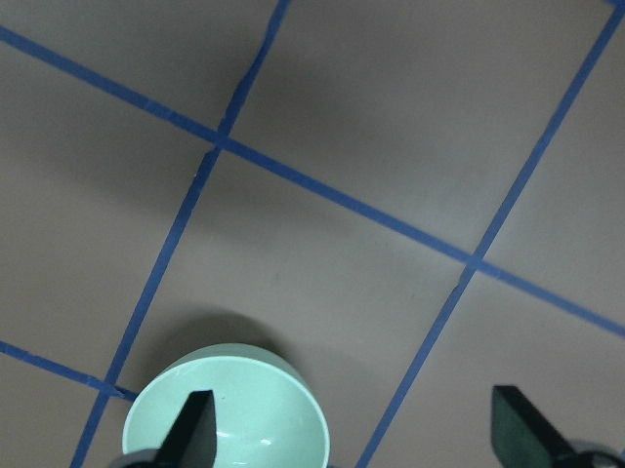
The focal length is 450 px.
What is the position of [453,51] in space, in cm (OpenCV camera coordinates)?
(10.0, -13.3, 33.0)

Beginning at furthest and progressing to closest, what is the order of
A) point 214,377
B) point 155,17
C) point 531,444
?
point 214,377 → point 155,17 → point 531,444

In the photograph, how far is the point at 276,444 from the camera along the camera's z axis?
0.373 meters

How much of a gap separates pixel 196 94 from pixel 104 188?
0.325 feet

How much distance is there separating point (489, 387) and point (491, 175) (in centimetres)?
18.4

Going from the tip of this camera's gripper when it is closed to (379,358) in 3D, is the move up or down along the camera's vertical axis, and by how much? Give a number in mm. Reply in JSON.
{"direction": "down", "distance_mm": 46}

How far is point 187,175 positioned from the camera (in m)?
0.337

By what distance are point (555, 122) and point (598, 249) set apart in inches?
4.46

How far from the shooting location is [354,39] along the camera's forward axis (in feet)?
1.060

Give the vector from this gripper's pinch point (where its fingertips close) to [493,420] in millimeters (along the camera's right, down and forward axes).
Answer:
(45, 2, -16)

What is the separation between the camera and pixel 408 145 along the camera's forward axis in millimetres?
341

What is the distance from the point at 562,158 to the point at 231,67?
26.2cm

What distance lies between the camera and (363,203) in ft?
1.143

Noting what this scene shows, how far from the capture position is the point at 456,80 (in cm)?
33.4

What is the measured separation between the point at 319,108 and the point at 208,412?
246 millimetres

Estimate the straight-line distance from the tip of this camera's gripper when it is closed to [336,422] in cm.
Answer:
25.1

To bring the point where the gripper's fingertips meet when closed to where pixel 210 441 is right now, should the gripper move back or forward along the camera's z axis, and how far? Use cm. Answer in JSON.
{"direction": "back", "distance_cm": 2.1}

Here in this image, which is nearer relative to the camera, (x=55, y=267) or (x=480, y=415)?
(x=55, y=267)

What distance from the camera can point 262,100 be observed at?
0.328m

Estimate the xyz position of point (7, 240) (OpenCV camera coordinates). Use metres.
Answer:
(-0.235, 0.005, 0.342)

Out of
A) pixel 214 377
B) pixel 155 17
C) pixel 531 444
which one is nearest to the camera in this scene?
pixel 531 444

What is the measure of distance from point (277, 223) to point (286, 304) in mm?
66

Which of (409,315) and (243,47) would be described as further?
(409,315)

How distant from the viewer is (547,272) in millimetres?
373

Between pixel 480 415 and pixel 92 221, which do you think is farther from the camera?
pixel 480 415

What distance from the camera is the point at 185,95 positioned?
1.066ft

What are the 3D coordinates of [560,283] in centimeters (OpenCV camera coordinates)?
(20.3, 4.2, 37.6)
